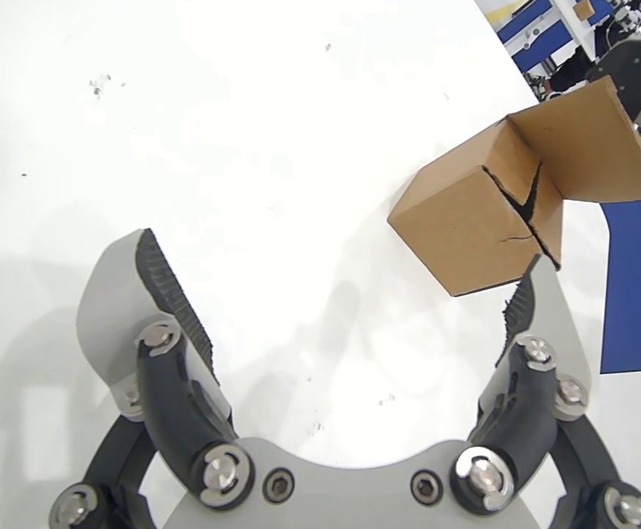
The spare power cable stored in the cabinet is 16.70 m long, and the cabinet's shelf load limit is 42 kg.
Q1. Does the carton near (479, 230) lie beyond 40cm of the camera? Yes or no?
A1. no

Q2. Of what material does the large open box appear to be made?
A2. Cardboard

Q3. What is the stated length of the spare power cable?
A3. 16.70 m

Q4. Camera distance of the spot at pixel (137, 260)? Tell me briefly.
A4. From the lens, the spot at pixel (137, 260) is about 9.3cm away.

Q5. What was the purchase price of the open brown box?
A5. The photo cannot show that.

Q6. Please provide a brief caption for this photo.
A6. Gripper above a white surface with an open box

